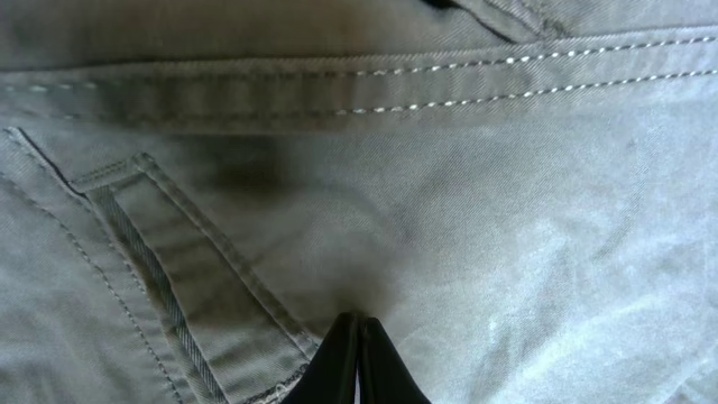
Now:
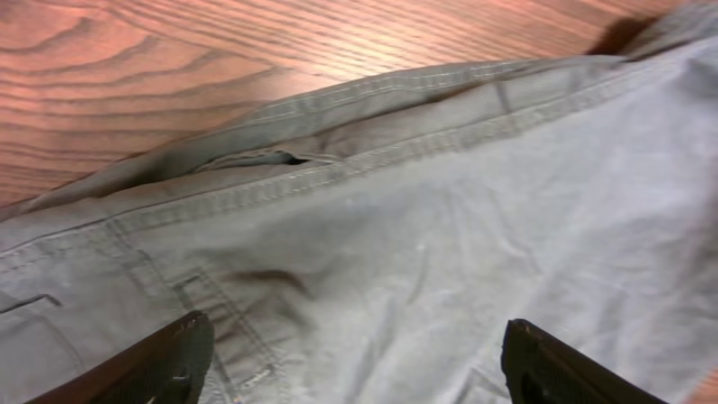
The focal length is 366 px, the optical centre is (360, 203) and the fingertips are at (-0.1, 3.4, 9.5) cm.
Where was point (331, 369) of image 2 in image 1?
[424, 373]
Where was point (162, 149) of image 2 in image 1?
out of view
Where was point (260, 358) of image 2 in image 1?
[289, 355]
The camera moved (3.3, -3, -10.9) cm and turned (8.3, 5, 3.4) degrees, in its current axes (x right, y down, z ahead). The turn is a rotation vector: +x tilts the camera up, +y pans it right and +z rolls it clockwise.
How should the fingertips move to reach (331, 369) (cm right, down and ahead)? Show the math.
In image 1: (424, 373)
Lens distortion: small
With the camera's turn undone = (424, 373) rotated by (-8.3, -5, -3.4) degrees = (408, 436)
Shift in x = 408 - 331 = 77 px
Pixels from centre = 408 - 360 = 48 px
Depth = (focal length * move right - pixels from centre * move ahead) / shift = (366 * 3.3 - 48 * (-10.9)) / 77 = (1207.8 - (-523.2)) / 77 = 1731 / 77 = 22.5 cm
Right of the camera = (x - centre x) * depth / focal length = (331 - 360) * 22.5 / 366 = -1.8 cm
Down from the camera = (y - centre y) * depth / focal length = (369 - 203) * 22.5 / 366 = 10.2 cm
Offset = (right, down, depth) - fingertips = (-1.8, 10.2, 22.5) - (-0.1, 3.4, 9.5) = (-1.7, 6.8, 13.0) cm
Between the fingers? no
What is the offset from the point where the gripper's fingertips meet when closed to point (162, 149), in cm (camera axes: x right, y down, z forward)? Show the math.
In image 1: out of view, so can't triangulate
Depth by eye ~ 20.1 cm
Right of the camera = (x - centre x) * depth / focal length = (162 - 360) * 20.1 / 366 = -10.9 cm
Down from the camera = (y - centre y) * depth / focal length = (149 - 203) * 20.1 / 366 = -3.0 cm
Offset = (right, down, depth) - fingertips = (-10.9, -3.0, 20.1) - (-0.1, 3.4, 9.5) = (-10.8, -6.4, 10.6) cm
Between the fingers? no
